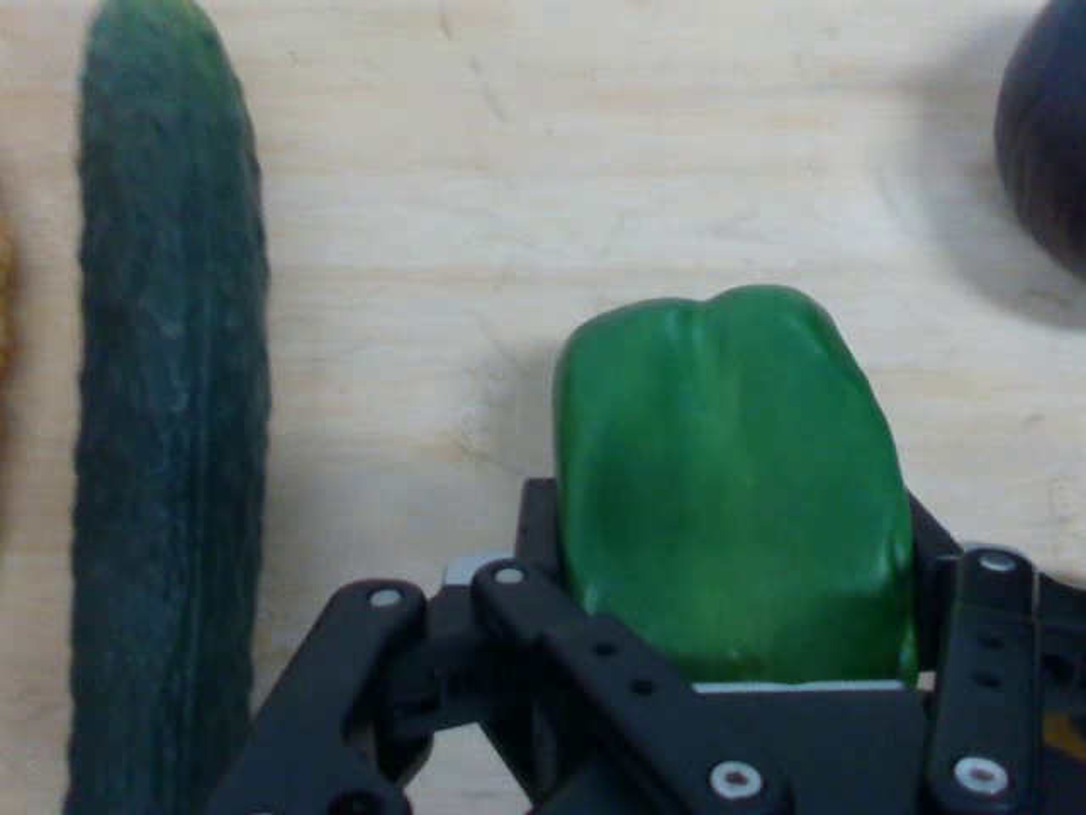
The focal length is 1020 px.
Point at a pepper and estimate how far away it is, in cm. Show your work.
Location: (733, 500)
Edges: (558, 501), (902, 479)
Span in the image = √((902 − 558)² + (501 − 479)²) = 345 px
Real span ≈ 5.7 cm
Depth = focal length × real span / span in the image = 1020 × 5.7 / 345 = 16.9 cm
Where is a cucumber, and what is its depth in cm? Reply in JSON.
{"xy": [175, 399], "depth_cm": 20.9}
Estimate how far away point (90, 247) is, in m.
0.220
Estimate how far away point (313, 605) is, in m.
0.236
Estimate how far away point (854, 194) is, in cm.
25.3
